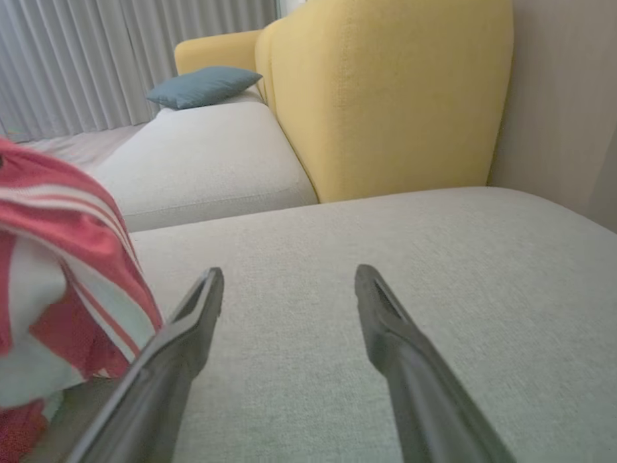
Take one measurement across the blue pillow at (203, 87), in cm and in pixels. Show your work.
True size ≈ 54.3 cm
Endpoints: (154, 102), (254, 72)
Size in pixels = sqrt((254 - 154)^2 + (102 - 72)^2) = 104 px
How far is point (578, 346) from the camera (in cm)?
22.5
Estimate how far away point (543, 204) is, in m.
0.43
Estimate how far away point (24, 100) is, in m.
3.26
